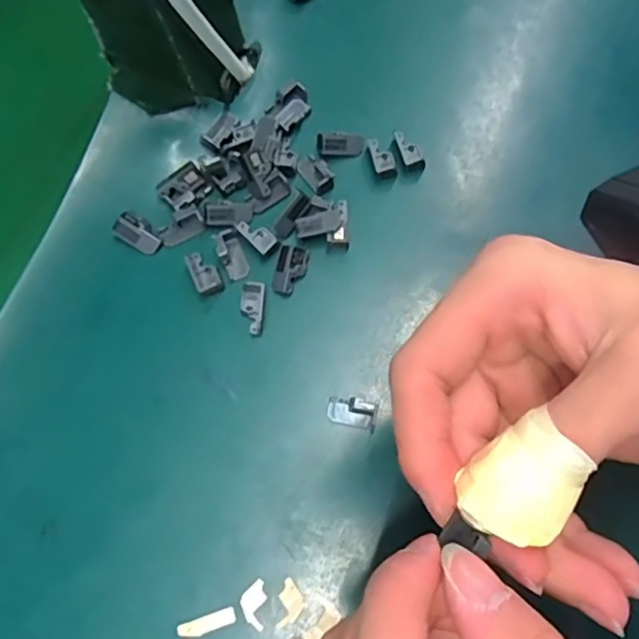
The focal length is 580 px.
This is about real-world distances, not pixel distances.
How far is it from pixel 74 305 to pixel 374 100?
0.583ft

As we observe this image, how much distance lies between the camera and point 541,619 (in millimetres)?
143

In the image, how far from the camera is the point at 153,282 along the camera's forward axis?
275 mm

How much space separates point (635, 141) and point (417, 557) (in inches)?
9.59

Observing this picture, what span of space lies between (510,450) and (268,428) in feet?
0.40

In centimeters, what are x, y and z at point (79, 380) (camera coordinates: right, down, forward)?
(-10.3, 2.6, 26.2)

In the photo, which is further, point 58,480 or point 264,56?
point 264,56

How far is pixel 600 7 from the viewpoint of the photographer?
1.031ft

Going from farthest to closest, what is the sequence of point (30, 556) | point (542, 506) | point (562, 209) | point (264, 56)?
1. point (264, 56)
2. point (562, 209)
3. point (30, 556)
4. point (542, 506)

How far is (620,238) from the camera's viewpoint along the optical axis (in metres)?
0.21

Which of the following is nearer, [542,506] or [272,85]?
[542,506]

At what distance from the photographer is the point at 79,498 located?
24.7 centimetres

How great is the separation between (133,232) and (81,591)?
5.95 inches

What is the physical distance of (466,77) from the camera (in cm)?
30.3

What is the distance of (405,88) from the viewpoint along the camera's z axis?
0.30 metres

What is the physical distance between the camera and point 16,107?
450 millimetres

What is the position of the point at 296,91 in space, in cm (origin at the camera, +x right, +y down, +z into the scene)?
(-1.2, -11.6, 29.5)

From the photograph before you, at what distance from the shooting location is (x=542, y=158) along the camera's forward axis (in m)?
0.29

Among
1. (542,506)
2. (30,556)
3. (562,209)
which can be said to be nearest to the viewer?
(542,506)

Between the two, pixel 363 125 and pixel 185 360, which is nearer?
pixel 185 360

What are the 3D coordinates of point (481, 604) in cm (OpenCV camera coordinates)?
(4.1, 7.1, 14.6)

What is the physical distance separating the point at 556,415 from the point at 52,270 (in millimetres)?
227

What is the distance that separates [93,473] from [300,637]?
0.349 ft
